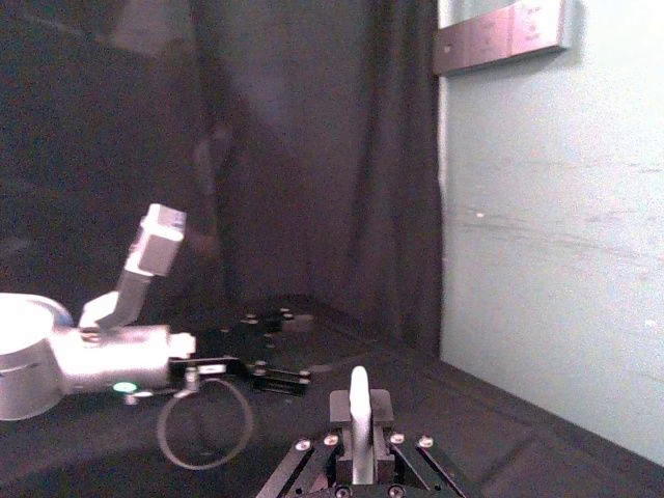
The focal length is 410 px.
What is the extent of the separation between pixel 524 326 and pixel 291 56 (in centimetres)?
71.7

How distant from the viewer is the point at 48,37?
2.123 ft

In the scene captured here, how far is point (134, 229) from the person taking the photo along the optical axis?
770mm

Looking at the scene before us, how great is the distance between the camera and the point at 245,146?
817 mm

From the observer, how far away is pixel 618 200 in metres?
0.662

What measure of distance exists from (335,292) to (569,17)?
2.248 ft

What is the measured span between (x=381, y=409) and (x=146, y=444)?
16.11 inches

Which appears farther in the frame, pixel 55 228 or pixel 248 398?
pixel 55 228

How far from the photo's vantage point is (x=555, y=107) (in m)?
0.721

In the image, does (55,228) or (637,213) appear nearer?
(637,213)

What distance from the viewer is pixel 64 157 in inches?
27.28

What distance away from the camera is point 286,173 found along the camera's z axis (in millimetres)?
866

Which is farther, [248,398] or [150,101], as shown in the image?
[150,101]

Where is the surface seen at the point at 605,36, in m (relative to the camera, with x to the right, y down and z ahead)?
(0.436, -0.339, 0.644)

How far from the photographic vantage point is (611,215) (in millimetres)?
673

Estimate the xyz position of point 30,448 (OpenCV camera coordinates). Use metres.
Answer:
(-0.334, 0.221, 0.451)

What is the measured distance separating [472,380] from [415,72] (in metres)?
0.647
